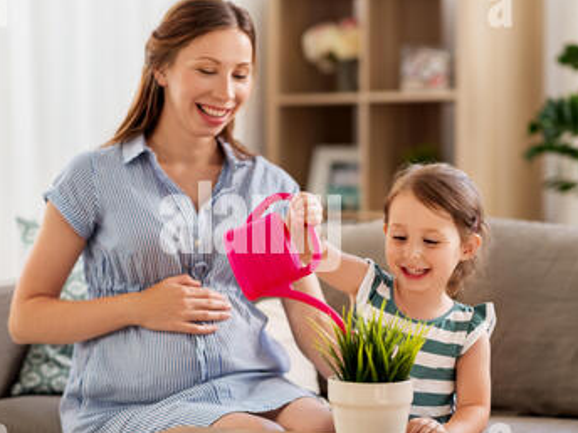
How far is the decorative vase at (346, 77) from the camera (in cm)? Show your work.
Edges: (346, 59), (346, 91)
True size ≈ 11.9 cm
Size in the image = 91 - 59 = 32 px
Focal length ≈ 1050 px
Distance = focal length × true size / size in the image = 1050 × 11.9 / 32 = 390.5 cm
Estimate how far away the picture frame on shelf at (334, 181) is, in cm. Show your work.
Edges: (342, 145), (343, 210)
True size ≈ 24.1 cm
Size in the image = √((343 - 342)² + (210 - 145)²) = 65 px
Distance = focal length × true size / size in the image = 1050 × 24.1 / 65 = 389.3 cm
